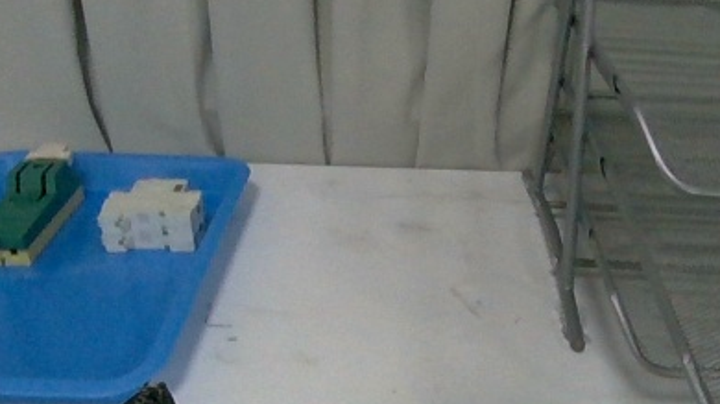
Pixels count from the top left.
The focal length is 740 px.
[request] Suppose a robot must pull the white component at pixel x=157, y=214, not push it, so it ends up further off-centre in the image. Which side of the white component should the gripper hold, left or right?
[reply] left
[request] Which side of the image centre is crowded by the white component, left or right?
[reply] left
